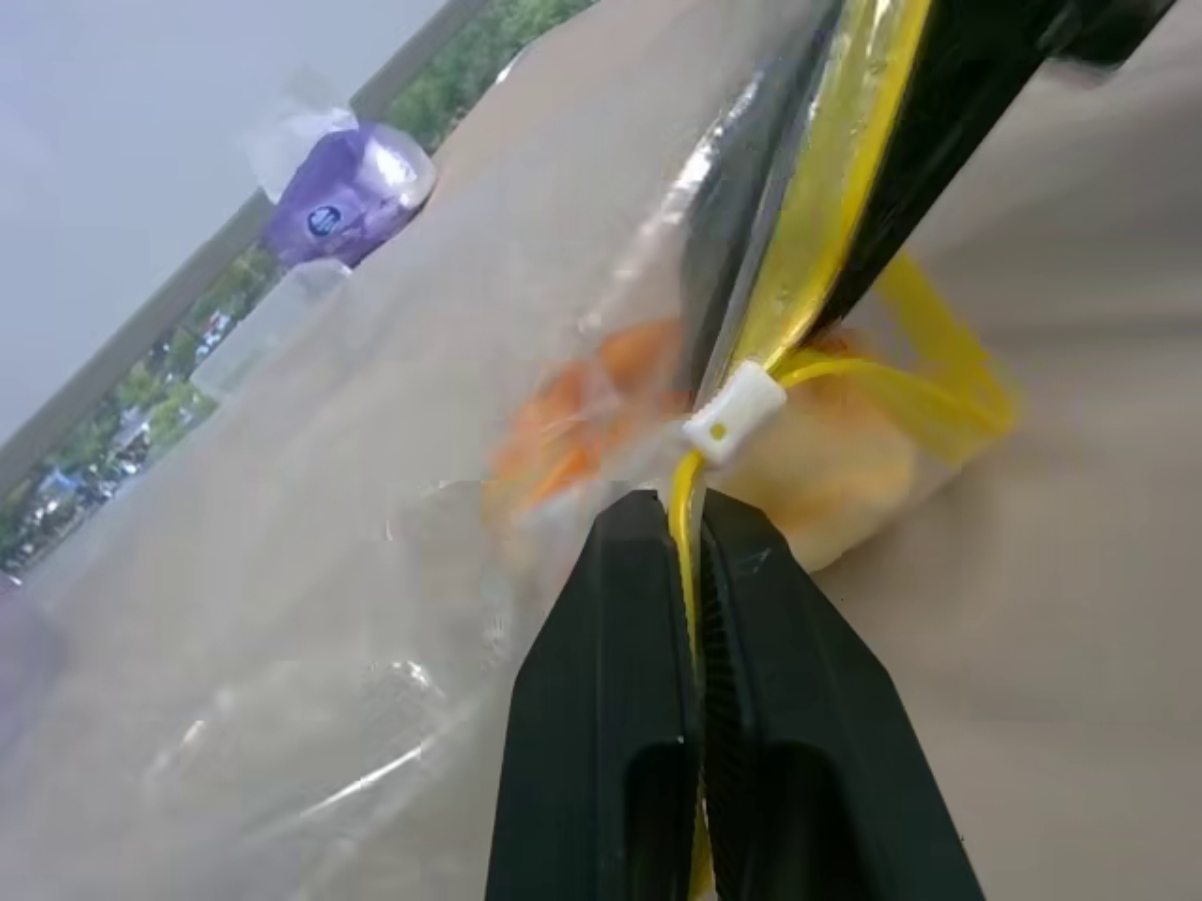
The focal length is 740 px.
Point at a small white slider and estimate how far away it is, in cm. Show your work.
Position in the image: (748, 398)
Edge pixels: (697, 448), (769, 377)
Size in the image = √((769 - 697)² + (448 - 377)²) = 101 px
Physical size ≈ 1.2 cm
Distance = focal length × physical size / size in the image = 740 × 1.2 / 101 = 8.8 cm
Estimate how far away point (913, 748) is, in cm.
6.1
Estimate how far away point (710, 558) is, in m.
0.08
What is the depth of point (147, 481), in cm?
49.6
